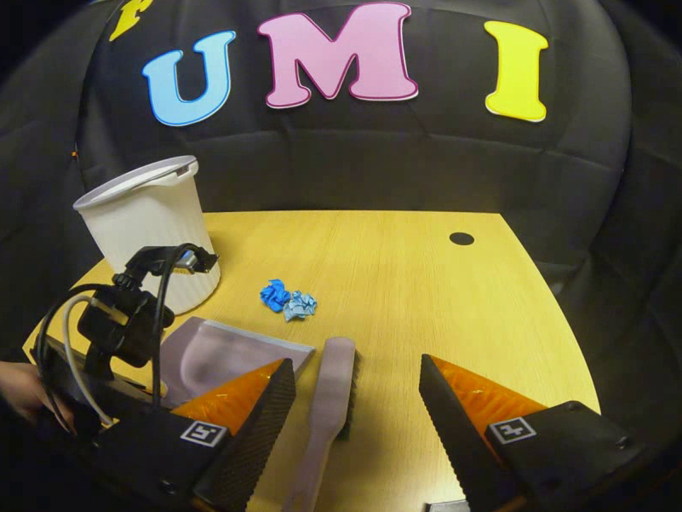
Comparing the broom located at <324, 414> with the point at <542, 135>, the object at greater depth is the point at <542, 135>.
The distance separating the point at <262, 213> and the broom located at <324, 414> is roughly 60.1 cm.
Between the point at <266, 86> and the point at <397, 53>, the more distant from the lens is the point at <266, 86>.
By my estimate, the point at <172, 222> is 32.5 cm from the camera.
Comparing the point at <492, 203> with the point at <467, 291>, the nearer to the camera is the point at <467, 291>.
Measured from the camera, the point at <262, 213> is 69.6 cm away.
